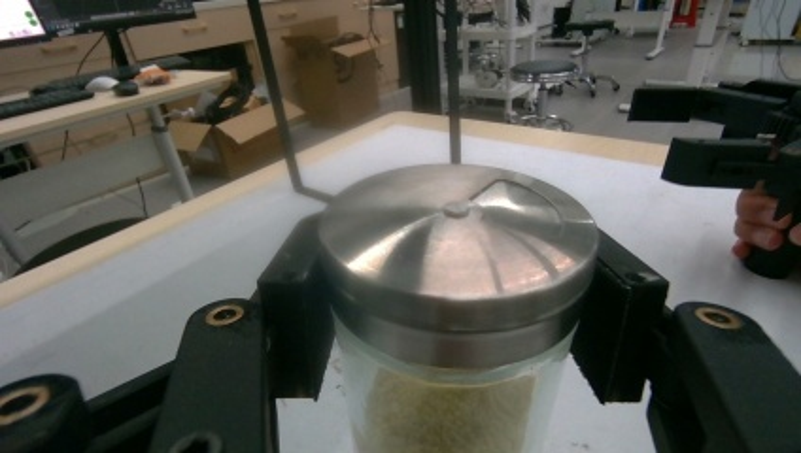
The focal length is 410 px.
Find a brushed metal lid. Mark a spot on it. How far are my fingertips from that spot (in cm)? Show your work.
Where the fingertips would meet: pixel (436, 254), depth ≈ 11.4 cm
Brushed metal lid: pixel (460, 242), depth ≈ 7.2 cm
Forward = object depth - fingertip depth = 7.2 - 11.4 = -4.2 cm
Right of the fingertips ≈ 0.1 cm
Down from the fingertips ≈ -0.5 cm
Distance = sqrt(forward^2 + right^2 + down^2) = sqrt((-4.2)^2 + 0.1^2 + (-0.5)^2) = 4.2 cm
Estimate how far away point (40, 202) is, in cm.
134.1
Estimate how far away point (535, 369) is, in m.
0.071
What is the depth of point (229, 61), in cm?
240.4
